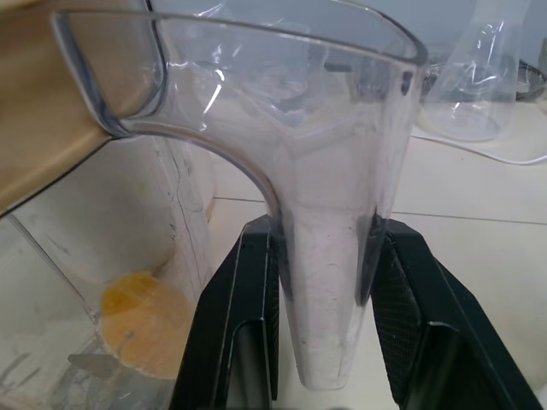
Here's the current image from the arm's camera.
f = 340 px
1. Along the viewing direction, how far away is the spot at pixel 307,338, in meters?
0.091 metres.
2. Not the pixel distance, the real one: how far is the spot at pixel 284,262 from the spot at pixel 307,338, in meters?
0.027 metres.
3. Measure the straight-line distance from the spot at pixel 474,116 to the spot at pixel 226,273. Give it in meters.
0.446 metres.
4. How far from the camera would you say the spot at pixel 474,116 is, in meters?
0.410 metres.
5. Let me check the distance from the spot at pixel 386,272 to the spot at pixel 257,267. Give it in meters.
0.028 metres.
6. What is the depth value of the spot at pixel 257,267, in meters?
0.068 metres.
